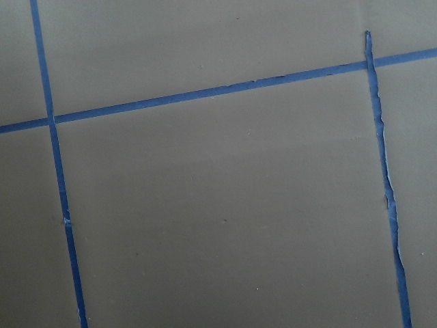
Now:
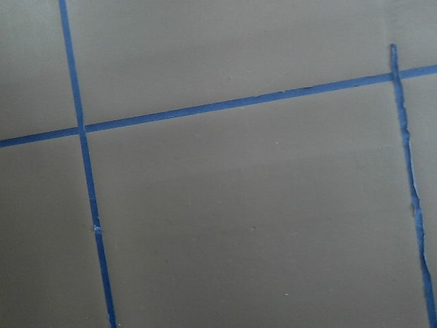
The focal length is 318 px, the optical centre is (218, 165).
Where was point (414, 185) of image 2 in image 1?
[388, 177]
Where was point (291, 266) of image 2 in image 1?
[263, 259]
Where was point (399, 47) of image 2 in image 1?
[373, 34]
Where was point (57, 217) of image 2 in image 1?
[27, 209]
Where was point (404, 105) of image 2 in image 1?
[378, 94]
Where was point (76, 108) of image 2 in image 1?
[46, 99]
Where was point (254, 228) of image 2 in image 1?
[225, 221]
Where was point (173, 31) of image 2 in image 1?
[143, 19]
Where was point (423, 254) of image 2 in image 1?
[396, 248]
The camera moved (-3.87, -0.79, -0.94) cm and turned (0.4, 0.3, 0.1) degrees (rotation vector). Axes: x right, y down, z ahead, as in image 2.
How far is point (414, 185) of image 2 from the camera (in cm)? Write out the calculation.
In image 1: (388, 177)
Lens distortion: small
Corrected for the turn = (388, 177) rotated by (-0.4, -0.3, -0.1) degrees = (386, 179)
Disparity in x = 386 - 414 = -28 px
Pixels from centre = 386 - 218 = 168 px
Depth = (focal length × move right - pixels from centre × move ahead) / disparity = (318 × (-3.87) - 168 × (-0.94)) / (-28) = (-1230.66 - (-157.92)) / (-28) = -1072.74 / (-28) = 38.3 cm
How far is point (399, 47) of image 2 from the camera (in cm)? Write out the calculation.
In image 1: (373, 34)
Lens distortion: small
Corrected for the turn = (373, 34) rotated by (-0.4, -0.3, -0.1) degrees = (370, 37)
Disparity in x = 370 - 399 = -29 px
Pixels from centre = 370 - 218 = 152 px
Depth = (focal length × move right - pixels from centre × move ahead) / disparity = (318 × (-3.87) - 152 × (-0.94)) / (-29) = (-1230.66 - (-142.88)) / (-29) = -1087.78 / (-29) = 37.5 cm
